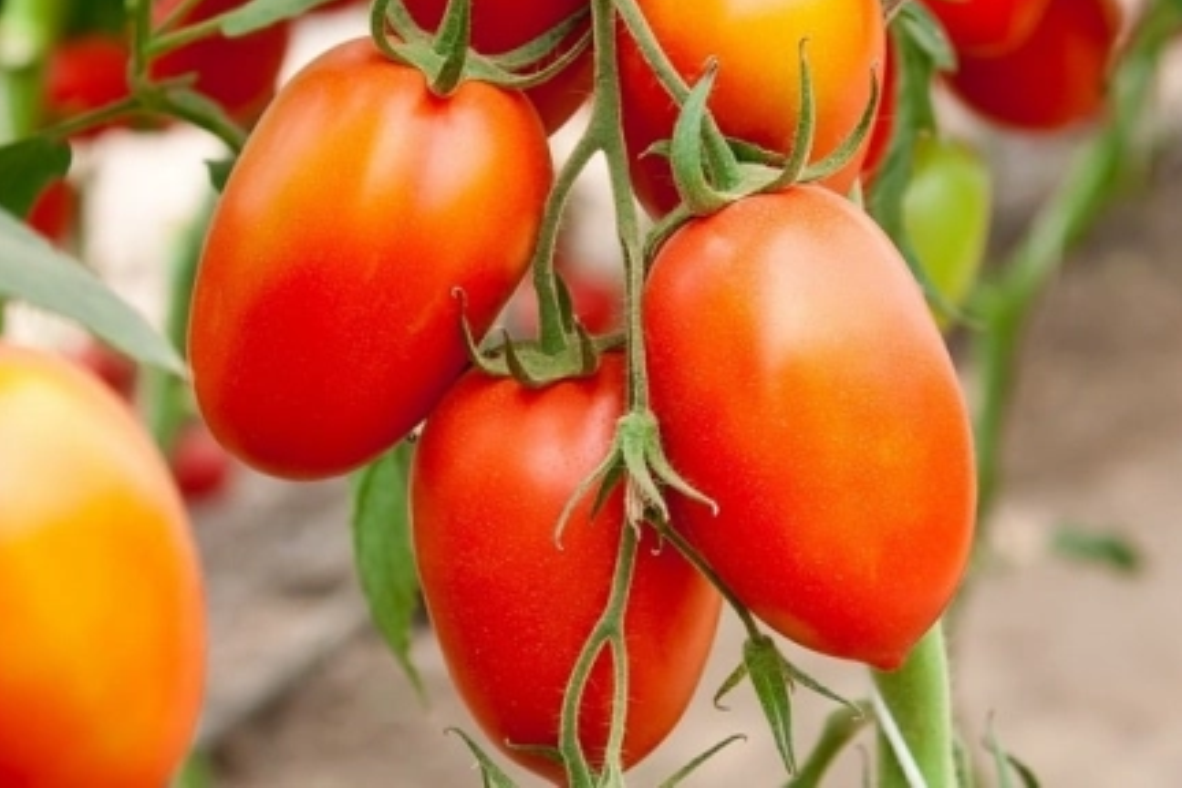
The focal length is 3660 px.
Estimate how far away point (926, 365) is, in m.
0.532
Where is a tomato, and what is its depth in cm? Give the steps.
Location: (813, 422)
Opposite edges: (742, 203), (890, 663)
Span in pixels = √((890 − 742)² + (663 − 203)²) = 483 px
Physical span ≈ 7.0 cm
Distance from the camera = focal length × physical span / span in pixels = 3660 × 7.0 / 483 = 53.0 cm
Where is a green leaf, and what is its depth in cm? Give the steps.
Location: (387, 551)
Opposite edges: (378, 461), (419, 690)
Span in pixels = √((419 − 378)² + (690 − 461)²) = 233 px
Physical span ≈ 4.4 cm
Distance from the camera = focal length × physical span / span in pixels = 3660 × 4.4 / 233 = 69.1 cm
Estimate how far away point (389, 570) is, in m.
0.684
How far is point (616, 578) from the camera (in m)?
0.531
